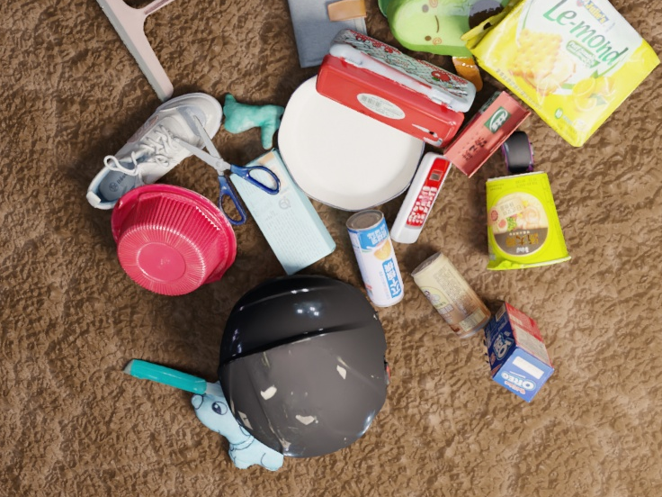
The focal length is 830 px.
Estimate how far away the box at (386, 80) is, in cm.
109.5
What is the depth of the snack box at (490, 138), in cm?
109.4
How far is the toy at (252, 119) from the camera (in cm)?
119.0
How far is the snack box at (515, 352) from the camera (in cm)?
109.0
